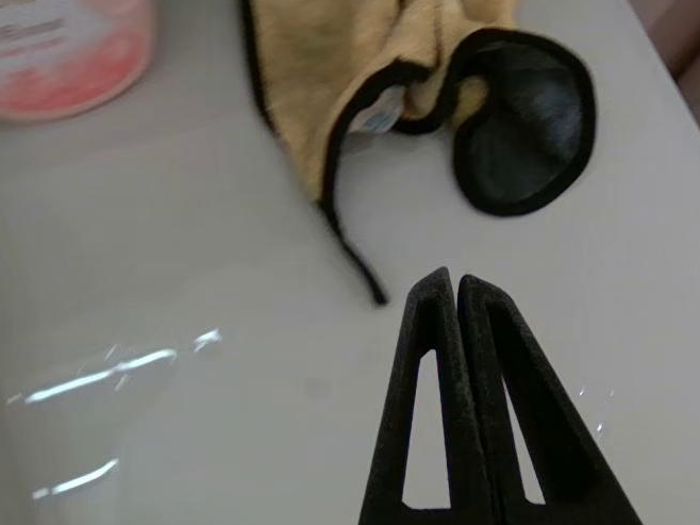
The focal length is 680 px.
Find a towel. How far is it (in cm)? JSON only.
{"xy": [388, 48], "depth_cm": 28.4}
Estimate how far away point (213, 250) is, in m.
0.302
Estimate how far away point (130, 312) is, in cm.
28.8
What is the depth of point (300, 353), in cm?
29.2
